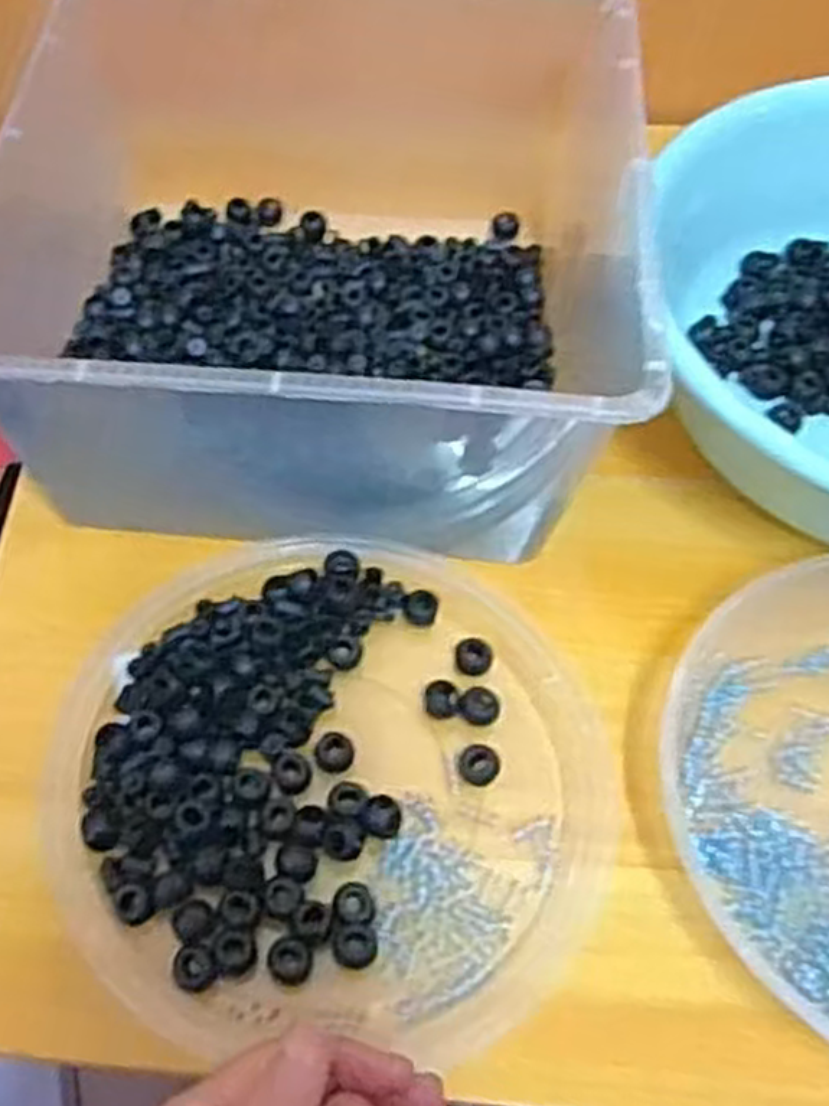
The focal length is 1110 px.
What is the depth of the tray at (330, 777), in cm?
48.1
